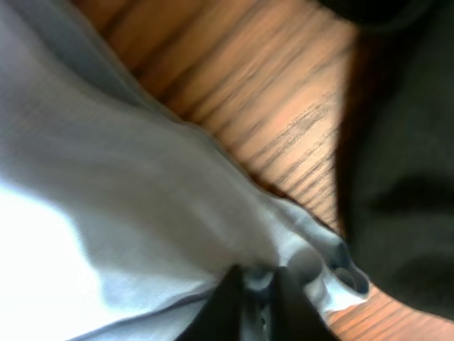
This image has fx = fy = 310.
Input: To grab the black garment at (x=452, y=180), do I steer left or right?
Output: Right
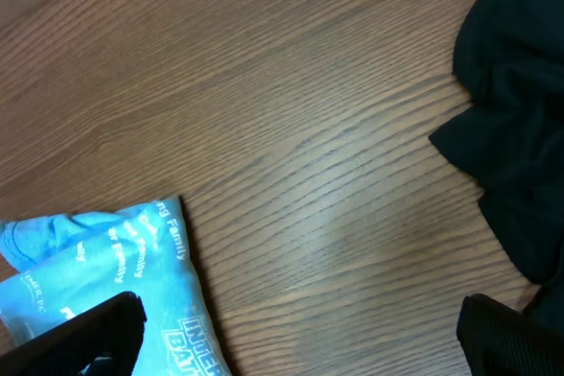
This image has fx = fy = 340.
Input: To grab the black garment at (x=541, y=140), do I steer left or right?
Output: Right
